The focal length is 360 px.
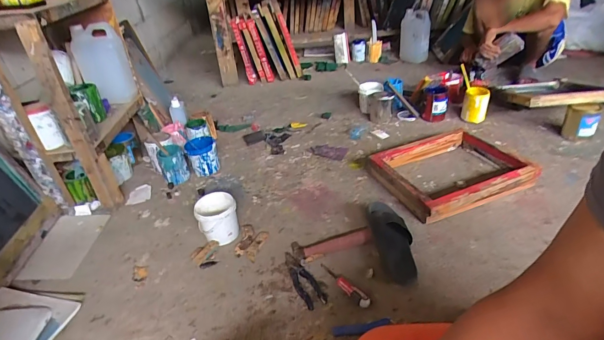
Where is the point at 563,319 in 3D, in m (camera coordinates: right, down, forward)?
(0.246, 0.140, 0.337)

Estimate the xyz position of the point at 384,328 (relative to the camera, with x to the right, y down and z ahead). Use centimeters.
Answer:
(13.3, 25.5, 57.8)

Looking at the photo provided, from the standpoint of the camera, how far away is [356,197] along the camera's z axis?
3.879ft

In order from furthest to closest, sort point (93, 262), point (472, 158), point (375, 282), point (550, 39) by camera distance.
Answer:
point (550, 39) > point (472, 158) > point (93, 262) > point (375, 282)

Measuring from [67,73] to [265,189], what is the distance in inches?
33.04

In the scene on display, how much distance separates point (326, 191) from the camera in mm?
1221

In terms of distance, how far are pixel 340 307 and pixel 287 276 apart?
0.543 ft

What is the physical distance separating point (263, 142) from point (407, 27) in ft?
3.466

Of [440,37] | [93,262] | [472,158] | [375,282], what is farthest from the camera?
[440,37]

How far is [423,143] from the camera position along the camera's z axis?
1278mm

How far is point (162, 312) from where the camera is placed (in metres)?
0.899

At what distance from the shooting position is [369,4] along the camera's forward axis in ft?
7.732

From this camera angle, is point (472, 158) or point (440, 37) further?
point (440, 37)

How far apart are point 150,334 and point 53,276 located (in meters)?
0.386

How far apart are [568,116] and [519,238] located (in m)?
0.578

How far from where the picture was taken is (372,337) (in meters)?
0.569

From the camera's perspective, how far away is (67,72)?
1308 millimetres

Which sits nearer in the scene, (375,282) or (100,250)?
(375,282)

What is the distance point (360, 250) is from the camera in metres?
0.975

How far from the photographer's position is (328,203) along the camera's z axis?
116.1cm

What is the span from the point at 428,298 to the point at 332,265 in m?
0.249

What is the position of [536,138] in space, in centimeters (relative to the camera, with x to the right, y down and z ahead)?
(86.8, -11.8, 132.8)

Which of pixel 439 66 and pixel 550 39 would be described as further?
pixel 439 66
